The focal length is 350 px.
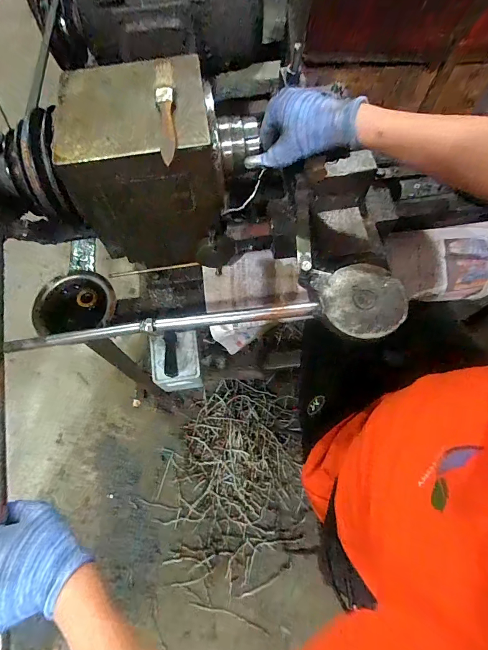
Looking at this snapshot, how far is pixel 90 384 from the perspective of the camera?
1297 mm

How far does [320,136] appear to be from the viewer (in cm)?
39.0

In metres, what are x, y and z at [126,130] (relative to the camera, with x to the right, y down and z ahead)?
(-0.133, -0.216, 0.375)

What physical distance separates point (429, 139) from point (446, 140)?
0.02m

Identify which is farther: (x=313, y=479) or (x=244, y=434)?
(x=244, y=434)

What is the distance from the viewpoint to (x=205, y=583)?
3.560 feet

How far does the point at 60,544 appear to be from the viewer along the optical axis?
0.33 meters

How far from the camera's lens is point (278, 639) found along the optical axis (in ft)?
3.40

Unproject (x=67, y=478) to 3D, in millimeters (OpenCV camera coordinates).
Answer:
(-618, 526, 1190)

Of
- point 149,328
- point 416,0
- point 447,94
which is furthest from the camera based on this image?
point 447,94

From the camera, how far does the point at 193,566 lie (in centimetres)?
110.1

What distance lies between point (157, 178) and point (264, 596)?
1.22 meters

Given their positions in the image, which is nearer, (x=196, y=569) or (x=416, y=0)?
(x=416, y=0)

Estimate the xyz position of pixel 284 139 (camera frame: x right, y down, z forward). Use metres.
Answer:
(0.043, -0.215, 0.400)

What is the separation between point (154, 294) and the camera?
640 mm

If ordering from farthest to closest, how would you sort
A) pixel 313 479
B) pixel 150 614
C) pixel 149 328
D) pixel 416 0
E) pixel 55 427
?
1. pixel 55 427
2. pixel 150 614
3. pixel 416 0
4. pixel 313 479
5. pixel 149 328

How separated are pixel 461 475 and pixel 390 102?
0.72 meters

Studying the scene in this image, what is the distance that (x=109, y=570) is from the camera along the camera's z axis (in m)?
1.07

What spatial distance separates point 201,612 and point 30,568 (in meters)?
0.97

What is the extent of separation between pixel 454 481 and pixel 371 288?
0.28m

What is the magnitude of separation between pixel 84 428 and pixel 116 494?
0.26m

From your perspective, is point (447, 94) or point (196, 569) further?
point (196, 569)

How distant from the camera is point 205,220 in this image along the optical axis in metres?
0.48
